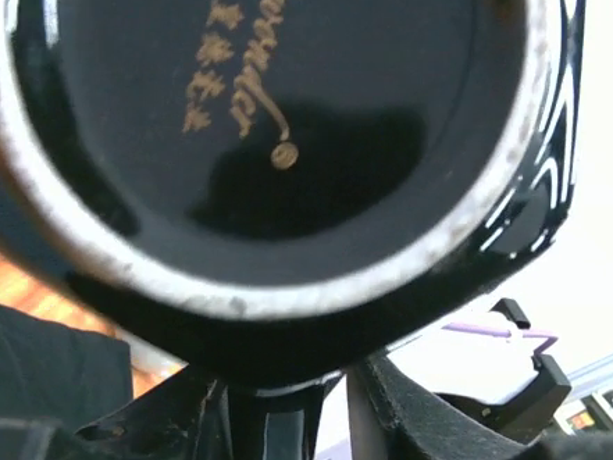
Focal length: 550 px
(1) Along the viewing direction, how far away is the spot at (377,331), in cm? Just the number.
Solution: 8
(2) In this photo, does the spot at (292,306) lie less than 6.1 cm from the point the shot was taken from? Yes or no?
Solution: No
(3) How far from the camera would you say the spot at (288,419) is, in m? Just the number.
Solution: 0.11
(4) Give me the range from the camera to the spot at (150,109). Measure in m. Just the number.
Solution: 0.08
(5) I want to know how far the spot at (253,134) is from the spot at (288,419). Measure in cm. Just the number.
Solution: 6
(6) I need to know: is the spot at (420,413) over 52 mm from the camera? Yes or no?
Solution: Yes
